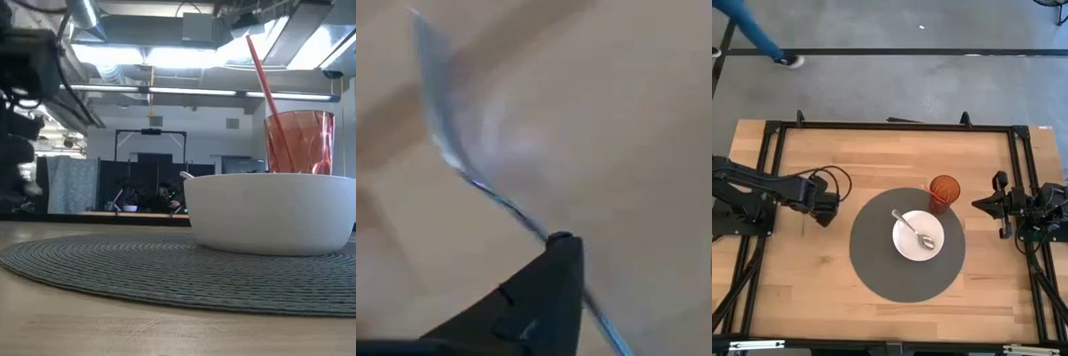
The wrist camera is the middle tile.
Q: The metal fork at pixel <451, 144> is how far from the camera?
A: approximately 16.0 cm
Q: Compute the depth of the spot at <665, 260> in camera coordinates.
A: approximately 13.3 cm
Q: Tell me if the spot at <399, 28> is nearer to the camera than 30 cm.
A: yes
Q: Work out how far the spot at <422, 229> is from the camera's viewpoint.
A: approximately 16.8 cm
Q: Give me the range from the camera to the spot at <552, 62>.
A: approximately 14.2 cm
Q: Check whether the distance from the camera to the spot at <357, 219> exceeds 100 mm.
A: yes
